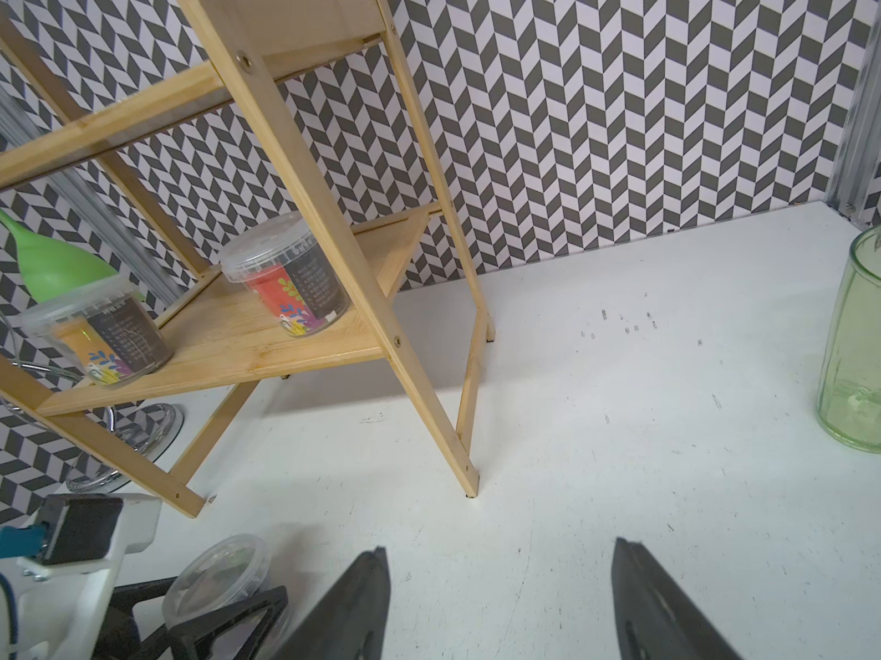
[request] remaining TCP advance to the seed container @ (215, 566)?
A: 12.1 cm B: 6.2 cm C: 23.6 cm
[reply] A: 12.1 cm
[request] What's the left-right separation from the fingertips to the seed container @ (215, 566)?
A: right 20.5 cm B: left 20.5 cm
[reply] B: left 20.5 cm
